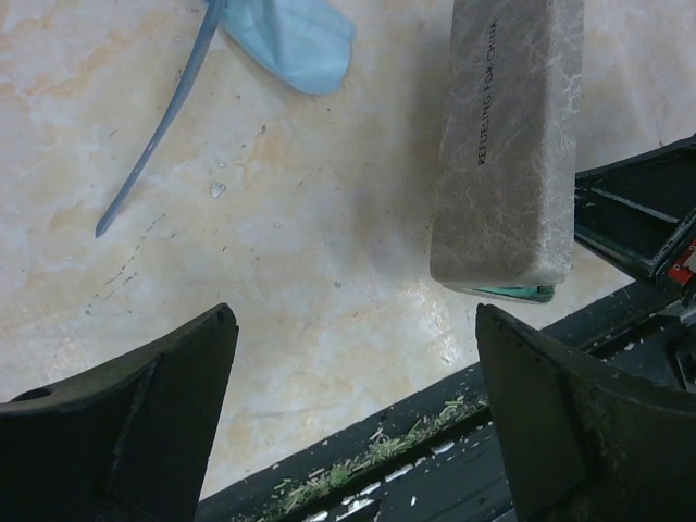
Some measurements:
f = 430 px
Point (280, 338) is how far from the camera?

Approx. 255 millimeters

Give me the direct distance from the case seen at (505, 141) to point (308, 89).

Approx. 125 millimeters

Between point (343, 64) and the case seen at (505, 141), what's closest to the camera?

The case seen at (505, 141)

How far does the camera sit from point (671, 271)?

Approx. 183 millimeters

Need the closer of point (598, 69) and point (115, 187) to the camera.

Point (115, 187)

